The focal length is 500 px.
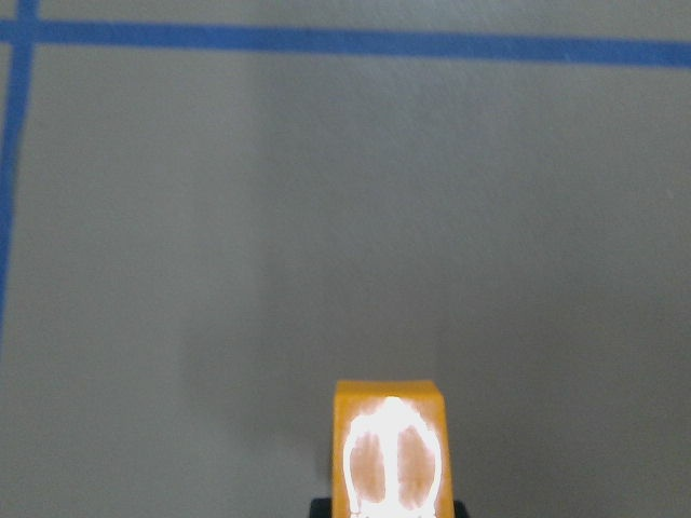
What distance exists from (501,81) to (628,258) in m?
0.08

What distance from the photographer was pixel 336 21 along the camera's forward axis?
7.67 inches

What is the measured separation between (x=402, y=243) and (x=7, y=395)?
0.543ft

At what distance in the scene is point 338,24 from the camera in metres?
0.20

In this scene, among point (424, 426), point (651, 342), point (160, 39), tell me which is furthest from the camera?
point (160, 39)

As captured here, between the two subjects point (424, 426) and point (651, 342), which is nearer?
point (424, 426)

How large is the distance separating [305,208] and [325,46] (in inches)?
2.52

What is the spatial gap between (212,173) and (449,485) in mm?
138

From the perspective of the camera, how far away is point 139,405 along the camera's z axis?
0.19 m

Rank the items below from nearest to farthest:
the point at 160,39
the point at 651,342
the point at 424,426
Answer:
1. the point at 424,426
2. the point at 651,342
3. the point at 160,39

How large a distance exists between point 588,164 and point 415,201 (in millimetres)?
65

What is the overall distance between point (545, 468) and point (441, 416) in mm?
75

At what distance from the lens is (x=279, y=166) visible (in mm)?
193

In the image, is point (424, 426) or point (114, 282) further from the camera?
point (114, 282)

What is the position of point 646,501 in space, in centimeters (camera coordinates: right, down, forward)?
(10.6, 8.6, 17.5)

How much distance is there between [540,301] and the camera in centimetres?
18.3

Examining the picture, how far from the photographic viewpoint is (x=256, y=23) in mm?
197

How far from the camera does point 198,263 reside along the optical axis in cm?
19.3

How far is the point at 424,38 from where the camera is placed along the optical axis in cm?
19.2

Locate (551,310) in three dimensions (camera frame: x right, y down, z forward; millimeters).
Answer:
(75, 19, 182)

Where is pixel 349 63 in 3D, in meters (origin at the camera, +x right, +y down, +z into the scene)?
(0.001, -0.075, 0.193)

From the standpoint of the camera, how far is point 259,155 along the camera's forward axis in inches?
7.63
